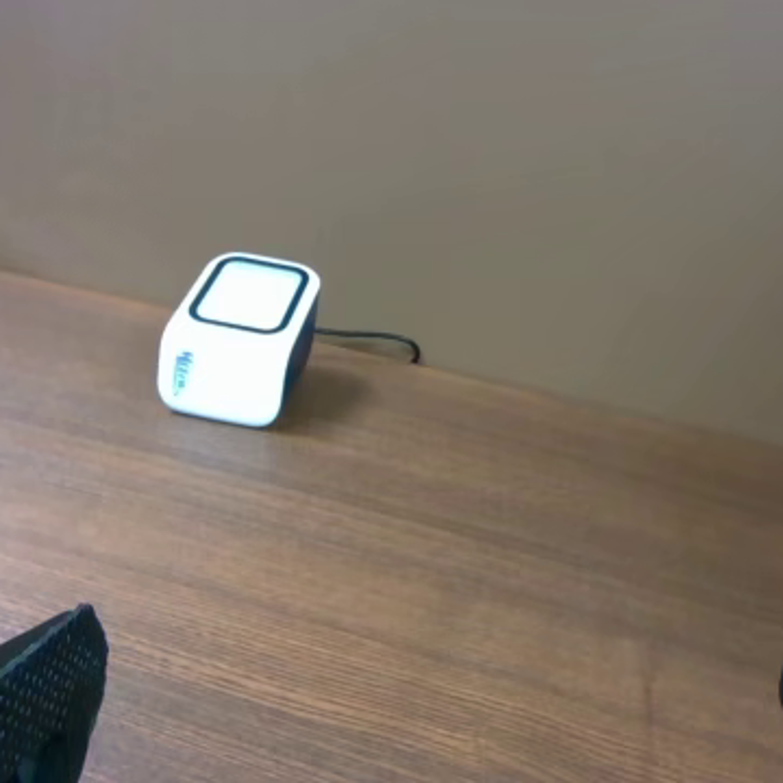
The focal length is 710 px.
Estimate the left/right move needed to align the gripper with the scanner. Measure in inches. Number only. Positive means right. -> -5.5
fingertips to the scanner, forward component along the approach axis only? Measure in inches. Number only. -> 14.9
